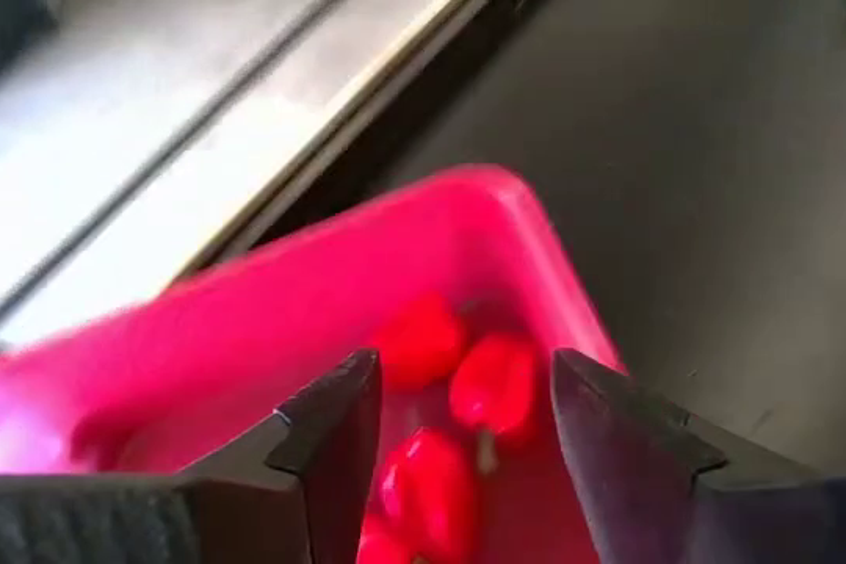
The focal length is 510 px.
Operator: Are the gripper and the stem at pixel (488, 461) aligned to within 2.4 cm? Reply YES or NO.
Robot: NO
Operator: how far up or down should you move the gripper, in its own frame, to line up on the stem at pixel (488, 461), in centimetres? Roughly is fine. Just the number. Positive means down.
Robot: 5
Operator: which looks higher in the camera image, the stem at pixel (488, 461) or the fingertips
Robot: the fingertips
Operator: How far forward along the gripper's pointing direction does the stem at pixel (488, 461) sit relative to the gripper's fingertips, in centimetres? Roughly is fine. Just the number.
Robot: 4
